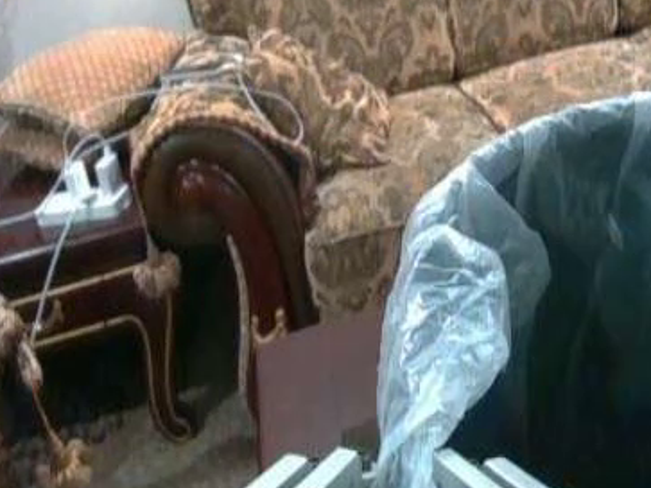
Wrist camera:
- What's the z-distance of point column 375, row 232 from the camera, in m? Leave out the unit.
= 1.244
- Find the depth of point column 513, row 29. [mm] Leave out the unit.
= 1741
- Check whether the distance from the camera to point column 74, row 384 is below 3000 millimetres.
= yes
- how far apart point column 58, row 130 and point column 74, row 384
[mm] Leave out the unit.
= 481
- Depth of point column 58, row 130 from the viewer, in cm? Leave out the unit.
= 148.3
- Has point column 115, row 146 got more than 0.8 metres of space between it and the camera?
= yes
